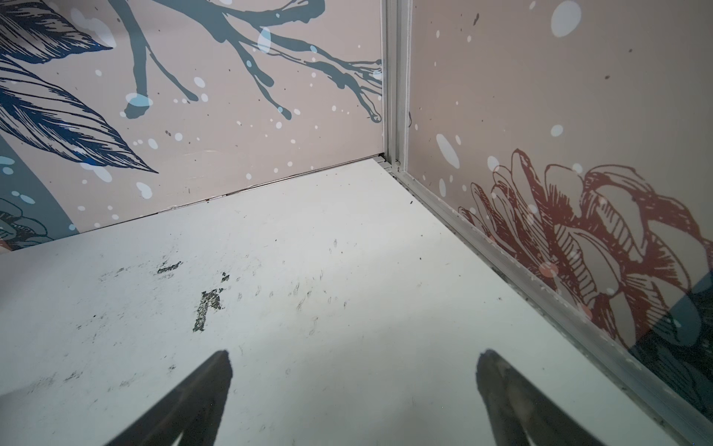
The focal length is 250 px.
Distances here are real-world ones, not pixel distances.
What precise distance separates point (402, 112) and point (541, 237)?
31.1cm

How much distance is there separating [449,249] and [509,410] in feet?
0.72

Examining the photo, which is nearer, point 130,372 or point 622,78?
point 622,78

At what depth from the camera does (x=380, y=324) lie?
22.4 centimetres

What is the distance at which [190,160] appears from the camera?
1.390 feet

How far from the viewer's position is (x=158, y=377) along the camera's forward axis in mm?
204

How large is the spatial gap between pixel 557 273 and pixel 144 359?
41.5cm

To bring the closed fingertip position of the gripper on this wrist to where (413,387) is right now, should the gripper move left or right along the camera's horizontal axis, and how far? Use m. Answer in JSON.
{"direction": "right", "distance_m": 0.043}

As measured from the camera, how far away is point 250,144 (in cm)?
44.6

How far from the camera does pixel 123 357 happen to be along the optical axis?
22.0 cm

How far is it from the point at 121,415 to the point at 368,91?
1.636 ft

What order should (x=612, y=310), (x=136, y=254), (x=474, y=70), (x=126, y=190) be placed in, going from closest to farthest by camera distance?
(x=612, y=310) < (x=474, y=70) < (x=136, y=254) < (x=126, y=190)

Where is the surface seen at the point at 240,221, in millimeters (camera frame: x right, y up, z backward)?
(-168, -3, -366)

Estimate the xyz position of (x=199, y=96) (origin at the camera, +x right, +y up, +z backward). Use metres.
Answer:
(-0.242, 0.179, -0.389)

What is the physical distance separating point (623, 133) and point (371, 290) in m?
0.24

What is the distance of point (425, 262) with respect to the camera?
27.6cm

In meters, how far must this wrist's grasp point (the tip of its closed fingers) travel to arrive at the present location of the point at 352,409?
0.11

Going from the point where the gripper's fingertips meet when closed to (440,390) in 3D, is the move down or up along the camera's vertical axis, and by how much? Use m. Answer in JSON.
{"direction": "down", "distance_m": 0.065}

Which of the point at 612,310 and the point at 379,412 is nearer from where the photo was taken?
the point at 379,412

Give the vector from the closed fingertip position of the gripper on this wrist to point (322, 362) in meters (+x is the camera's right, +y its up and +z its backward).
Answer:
(-0.026, -0.058, -0.108)

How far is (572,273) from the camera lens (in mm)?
260

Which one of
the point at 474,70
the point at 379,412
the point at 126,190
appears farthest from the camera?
the point at 126,190

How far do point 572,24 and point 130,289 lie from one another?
1.603 ft

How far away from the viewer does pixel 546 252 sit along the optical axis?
0.924ft

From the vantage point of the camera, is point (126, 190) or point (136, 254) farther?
point (126, 190)

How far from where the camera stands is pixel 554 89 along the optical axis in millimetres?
227

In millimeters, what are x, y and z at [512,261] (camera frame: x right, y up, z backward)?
(203, -51, -324)
